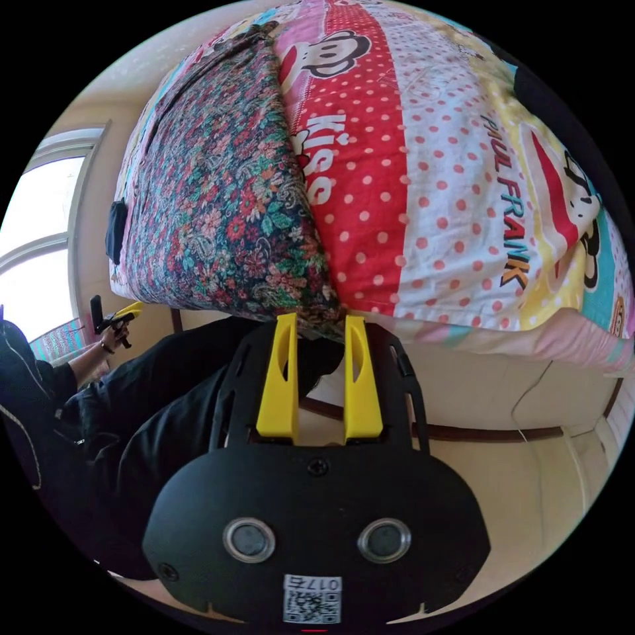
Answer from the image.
Q: Can you tell if the surface at 231,383 is closer to the camera than the surface at 283,264?
A: yes
Q: Is the surface at 330,255 farther from the camera than the surface at 211,213, or is it the other way around? Answer in a sentence.
A: The surface at 211,213 sits farther back.
Q: Is it the surface at 369,232 or the surface at 194,244 that's closer to the camera? Tell me briefly.
A: The surface at 369,232, it seems.
Q: how far away is the surface at 445,305 from the camera in this shot
Answer in a sentence.
A: Its depth is about 4.3 inches.
Q: What's the as-the-crow-flies distance from the surface at 330,255 to the surface at 194,244? Answer in a sentence.
A: They're about 6.3 inches apart.
Q: The surface at 211,213 from the surface at 445,305, distance? Tell me briefly.
A: Straight line: 8.9 inches.
